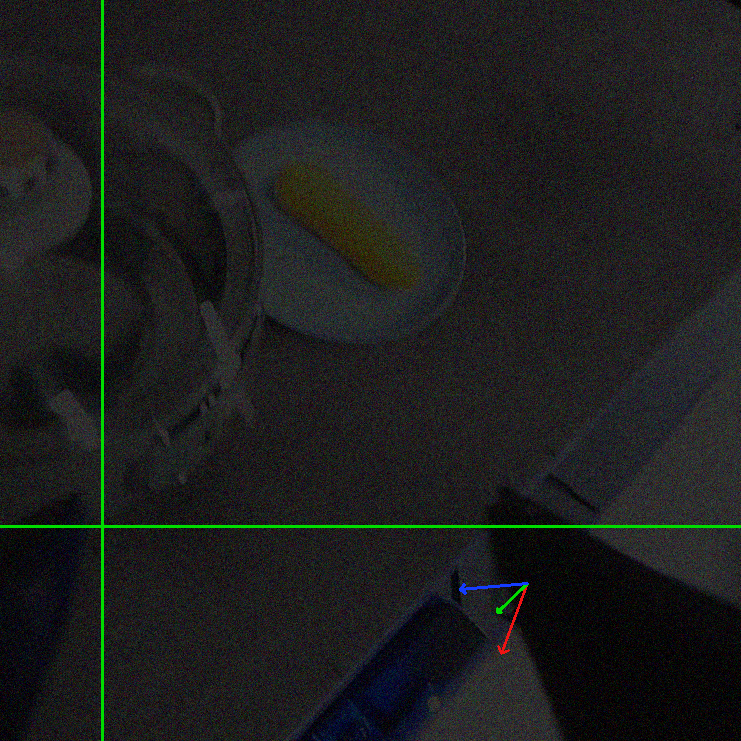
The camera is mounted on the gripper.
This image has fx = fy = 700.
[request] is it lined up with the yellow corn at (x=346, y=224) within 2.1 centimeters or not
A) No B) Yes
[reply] A
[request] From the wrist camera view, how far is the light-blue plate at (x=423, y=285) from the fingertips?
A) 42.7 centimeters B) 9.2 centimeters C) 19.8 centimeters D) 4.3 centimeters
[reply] A
